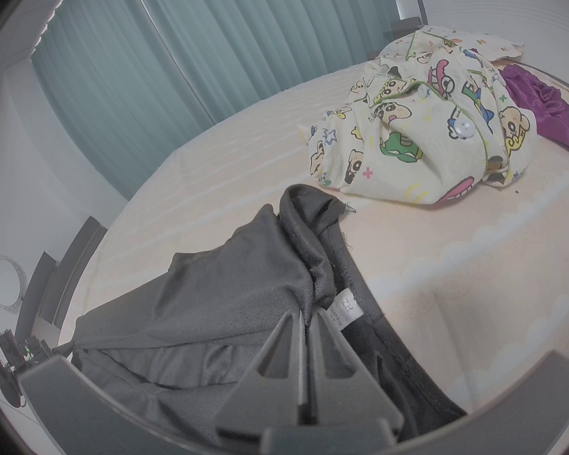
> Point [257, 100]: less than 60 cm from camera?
No
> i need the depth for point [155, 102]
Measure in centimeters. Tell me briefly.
The depth of point [155, 102] is 113.7 cm.
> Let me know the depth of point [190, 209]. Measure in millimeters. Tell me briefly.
Measured from the camera, point [190, 209] is 298 mm away.
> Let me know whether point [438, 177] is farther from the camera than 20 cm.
No
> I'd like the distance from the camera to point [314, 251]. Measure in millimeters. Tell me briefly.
The estimated depth of point [314, 251] from the camera is 112 mm.
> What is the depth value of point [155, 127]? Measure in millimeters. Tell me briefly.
The distance from the camera to point [155, 127] is 1305 mm.
